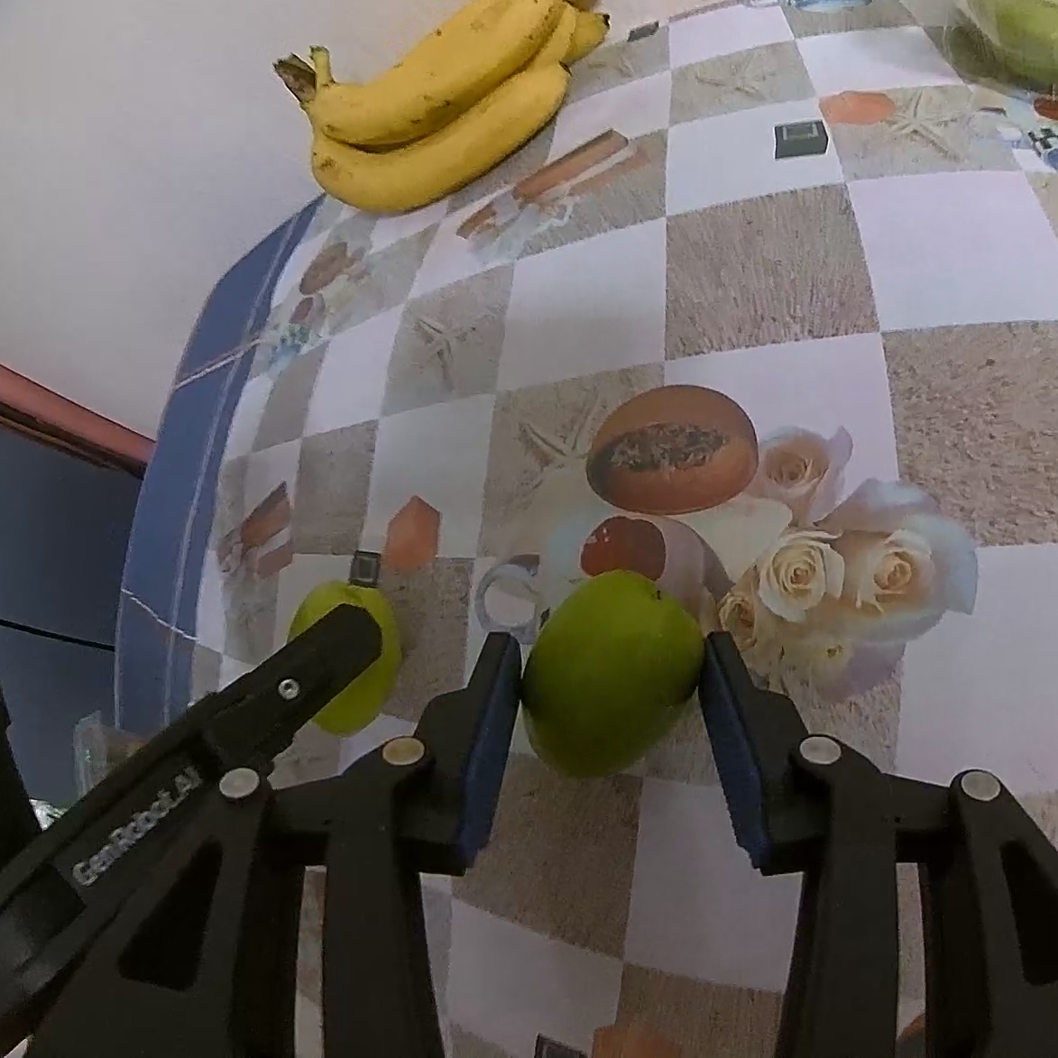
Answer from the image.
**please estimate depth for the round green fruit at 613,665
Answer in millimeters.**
~111mm.

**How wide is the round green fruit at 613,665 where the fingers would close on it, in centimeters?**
~3.7cm.

